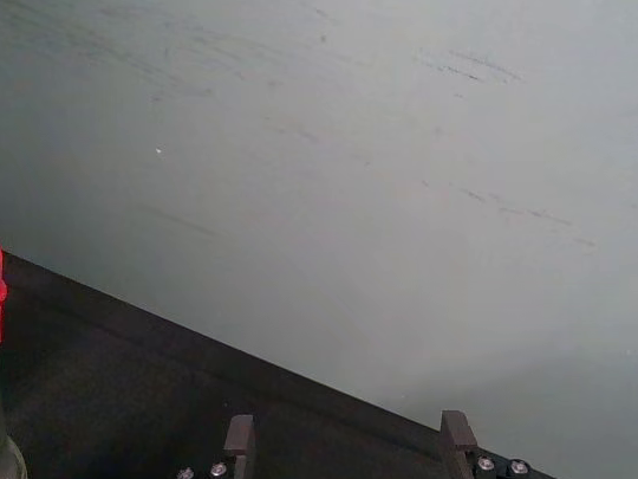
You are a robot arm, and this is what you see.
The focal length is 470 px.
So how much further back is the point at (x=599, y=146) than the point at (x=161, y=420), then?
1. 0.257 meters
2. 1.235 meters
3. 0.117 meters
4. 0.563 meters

1

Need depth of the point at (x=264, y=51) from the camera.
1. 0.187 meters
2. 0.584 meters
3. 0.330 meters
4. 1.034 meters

2

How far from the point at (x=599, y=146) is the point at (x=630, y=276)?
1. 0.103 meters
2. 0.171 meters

2

